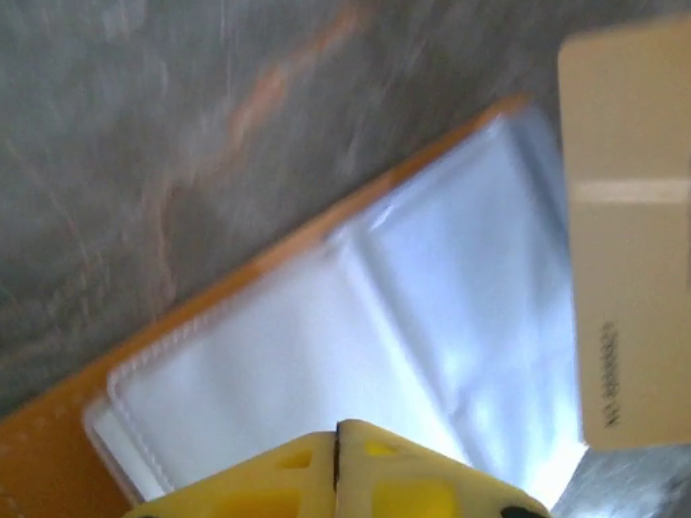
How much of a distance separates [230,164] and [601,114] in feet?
0.239

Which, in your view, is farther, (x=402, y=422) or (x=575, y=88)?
(x=402, y=422)

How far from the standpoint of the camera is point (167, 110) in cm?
10.5

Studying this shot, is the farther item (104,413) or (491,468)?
(491,468)

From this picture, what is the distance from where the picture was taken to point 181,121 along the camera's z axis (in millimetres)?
107

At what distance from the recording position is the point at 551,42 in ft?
0.599

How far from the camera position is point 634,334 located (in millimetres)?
110

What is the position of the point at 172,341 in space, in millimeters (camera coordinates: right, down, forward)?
(-33, 16, 100)

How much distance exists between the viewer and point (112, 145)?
0.099 metres

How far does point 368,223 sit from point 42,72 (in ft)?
0.237

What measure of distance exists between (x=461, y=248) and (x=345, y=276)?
0.037 m

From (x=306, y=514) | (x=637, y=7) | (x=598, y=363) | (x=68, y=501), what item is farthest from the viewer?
(x=637, y=7)

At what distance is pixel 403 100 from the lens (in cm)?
14.1

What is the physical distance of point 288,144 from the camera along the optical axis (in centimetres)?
12.0

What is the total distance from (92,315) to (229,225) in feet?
0.104

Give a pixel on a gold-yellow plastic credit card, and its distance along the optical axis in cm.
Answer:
[670,227], 10.2 cm

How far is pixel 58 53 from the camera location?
9.5cm

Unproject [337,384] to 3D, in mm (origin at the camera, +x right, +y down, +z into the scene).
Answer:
(-2, 27, 114)
